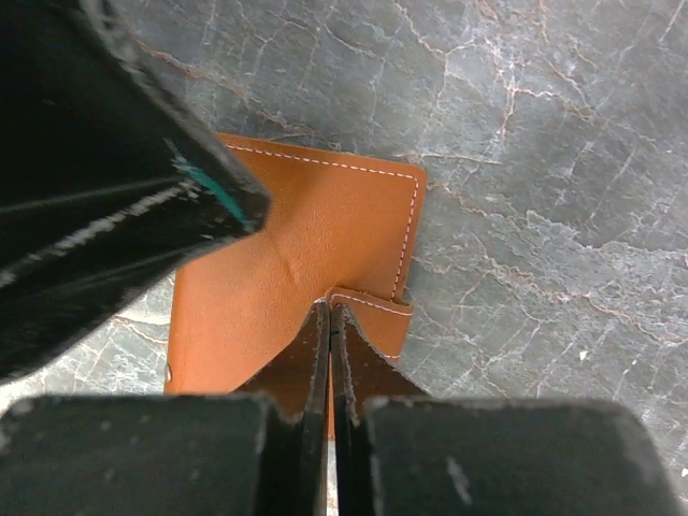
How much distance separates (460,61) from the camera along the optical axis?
0.152 m

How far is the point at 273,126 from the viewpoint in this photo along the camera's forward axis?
15.8 cm

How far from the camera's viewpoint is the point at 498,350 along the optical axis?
0.588 feet

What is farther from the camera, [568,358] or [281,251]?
[568,358]

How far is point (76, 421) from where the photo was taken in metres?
0.033

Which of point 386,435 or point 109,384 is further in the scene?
point 109,384

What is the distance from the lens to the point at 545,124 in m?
0.157

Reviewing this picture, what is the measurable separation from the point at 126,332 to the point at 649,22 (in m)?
0.212

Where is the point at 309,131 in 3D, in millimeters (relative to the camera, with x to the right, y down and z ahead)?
(-12, -43, 159)

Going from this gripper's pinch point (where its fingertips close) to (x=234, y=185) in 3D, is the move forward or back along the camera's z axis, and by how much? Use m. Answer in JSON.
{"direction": "back", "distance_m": 0.036}

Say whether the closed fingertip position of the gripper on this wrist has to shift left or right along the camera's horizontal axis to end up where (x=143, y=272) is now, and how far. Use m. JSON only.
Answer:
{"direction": "left", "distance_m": 0.041}

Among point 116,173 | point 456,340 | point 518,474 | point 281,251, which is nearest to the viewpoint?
point 518,474

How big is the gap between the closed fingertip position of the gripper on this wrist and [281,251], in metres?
0.027

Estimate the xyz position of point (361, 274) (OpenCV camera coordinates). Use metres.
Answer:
(0.006, 0.006, 0.156)

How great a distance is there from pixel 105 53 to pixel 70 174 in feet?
0.074

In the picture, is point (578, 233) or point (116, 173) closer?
point (116, 173)

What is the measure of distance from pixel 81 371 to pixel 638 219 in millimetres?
219

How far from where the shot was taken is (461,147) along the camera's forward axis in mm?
159

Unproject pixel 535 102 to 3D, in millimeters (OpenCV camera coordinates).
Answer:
(64, -52, 155)

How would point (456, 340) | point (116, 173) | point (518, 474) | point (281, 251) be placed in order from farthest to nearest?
point (456, 340) > point (281, 251) > point (116, 173) > point (518, 474)

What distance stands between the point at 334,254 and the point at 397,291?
25 mm

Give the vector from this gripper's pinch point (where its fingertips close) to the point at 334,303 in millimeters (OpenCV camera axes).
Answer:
(1, -2, 6)

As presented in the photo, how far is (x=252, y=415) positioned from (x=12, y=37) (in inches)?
2.48

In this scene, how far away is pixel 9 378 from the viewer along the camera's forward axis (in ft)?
0.264

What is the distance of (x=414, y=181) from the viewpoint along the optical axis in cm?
16.0

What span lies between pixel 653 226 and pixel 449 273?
0.240ft

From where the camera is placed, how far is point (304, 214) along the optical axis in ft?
0.501
